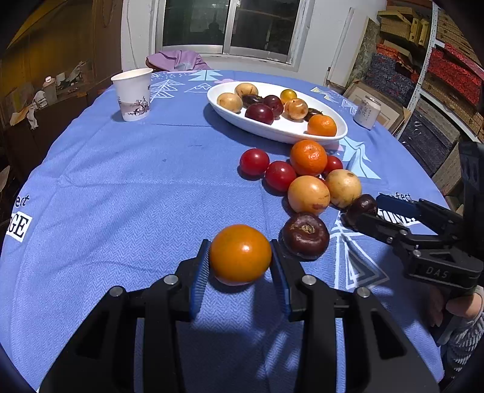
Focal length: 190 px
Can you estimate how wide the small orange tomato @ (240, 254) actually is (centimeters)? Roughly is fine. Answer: 4 centimeters
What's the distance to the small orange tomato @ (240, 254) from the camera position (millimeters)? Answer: 93 millimeters
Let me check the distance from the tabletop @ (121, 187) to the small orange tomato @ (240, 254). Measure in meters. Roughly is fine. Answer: 0.15 meters
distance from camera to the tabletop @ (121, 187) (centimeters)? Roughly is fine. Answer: 16 centimeters
